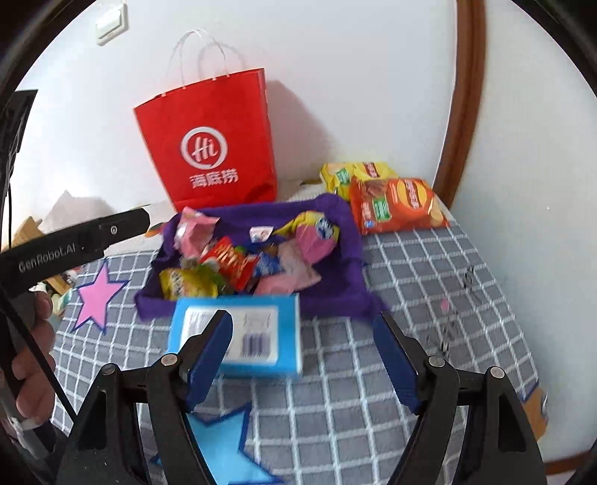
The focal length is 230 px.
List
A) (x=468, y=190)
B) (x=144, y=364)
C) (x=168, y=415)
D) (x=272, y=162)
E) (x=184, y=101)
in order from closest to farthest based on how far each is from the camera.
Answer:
1. (x=168, y=415)
2. (x=144, y=364)
3. (x=184, y=101)
4. (x=272, y=162)
5. (x=468, y=190)

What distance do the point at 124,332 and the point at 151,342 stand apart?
6.7 centimetres

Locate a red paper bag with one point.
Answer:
(213, 146)

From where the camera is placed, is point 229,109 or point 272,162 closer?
point 229,109

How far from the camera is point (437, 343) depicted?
256mm

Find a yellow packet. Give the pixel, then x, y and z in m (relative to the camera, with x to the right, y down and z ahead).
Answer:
[187, 282], at (-0.163, 0.040, 0.292)

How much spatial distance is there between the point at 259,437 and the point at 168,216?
49.2 cm

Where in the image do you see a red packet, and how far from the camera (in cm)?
(228, 259), 29.5 cm

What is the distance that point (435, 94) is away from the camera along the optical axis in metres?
0.392

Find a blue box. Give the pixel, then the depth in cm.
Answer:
(258, 332), 23.0 cm

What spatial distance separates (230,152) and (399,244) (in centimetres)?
33.5

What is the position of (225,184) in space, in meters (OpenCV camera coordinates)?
(-0.147, -0.132, 0.406)

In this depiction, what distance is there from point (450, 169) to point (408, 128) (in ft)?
0.581

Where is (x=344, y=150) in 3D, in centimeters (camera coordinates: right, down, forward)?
(9.9, -24.7, 50.6)

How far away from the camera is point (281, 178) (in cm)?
54.1

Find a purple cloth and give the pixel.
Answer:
(332, 291)

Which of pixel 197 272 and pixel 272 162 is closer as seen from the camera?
pixel 197 272

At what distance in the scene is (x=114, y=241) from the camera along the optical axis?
0.108 metres

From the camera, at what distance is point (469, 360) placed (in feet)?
0.754

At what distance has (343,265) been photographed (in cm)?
33.2

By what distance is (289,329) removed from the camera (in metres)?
0.233

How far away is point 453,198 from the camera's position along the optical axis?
56.6 centimetres
